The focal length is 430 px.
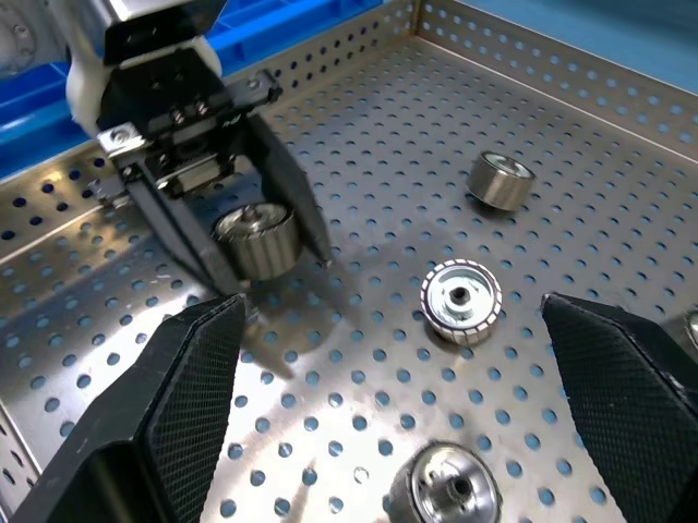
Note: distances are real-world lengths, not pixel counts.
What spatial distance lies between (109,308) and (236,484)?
0.373 feet

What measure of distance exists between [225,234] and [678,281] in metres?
0.251

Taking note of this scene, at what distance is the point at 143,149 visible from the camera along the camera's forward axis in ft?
0.564

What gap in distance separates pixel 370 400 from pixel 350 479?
3.5cm

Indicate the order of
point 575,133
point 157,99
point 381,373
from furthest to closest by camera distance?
point 575,133 > point 381,373 > point 157,99

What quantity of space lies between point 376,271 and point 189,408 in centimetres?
18.0

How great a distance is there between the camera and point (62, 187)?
24.5 centimetres

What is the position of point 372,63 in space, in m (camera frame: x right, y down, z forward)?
(0.026, -0.173, 0.371)

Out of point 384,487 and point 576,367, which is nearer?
point 576,367

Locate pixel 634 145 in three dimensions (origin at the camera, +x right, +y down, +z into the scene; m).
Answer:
(0.215, -0.086, 0.313)

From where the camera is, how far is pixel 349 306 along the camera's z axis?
229 millimetres

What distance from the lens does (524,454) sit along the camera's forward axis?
7.35 inches

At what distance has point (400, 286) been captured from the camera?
0.238 metres

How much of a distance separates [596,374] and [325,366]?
0.144m

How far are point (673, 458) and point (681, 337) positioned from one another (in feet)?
0.556

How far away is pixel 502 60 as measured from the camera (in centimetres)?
35.9

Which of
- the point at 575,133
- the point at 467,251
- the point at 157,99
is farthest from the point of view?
the point at 575,133

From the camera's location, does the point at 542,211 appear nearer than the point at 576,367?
No

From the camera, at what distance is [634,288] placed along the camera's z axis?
240mm

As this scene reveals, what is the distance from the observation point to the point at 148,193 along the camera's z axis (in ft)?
0.569

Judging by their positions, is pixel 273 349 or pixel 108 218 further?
pixel 108 218

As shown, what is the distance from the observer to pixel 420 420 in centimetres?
19.5

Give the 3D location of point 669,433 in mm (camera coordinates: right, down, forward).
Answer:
(48, 25, 62)
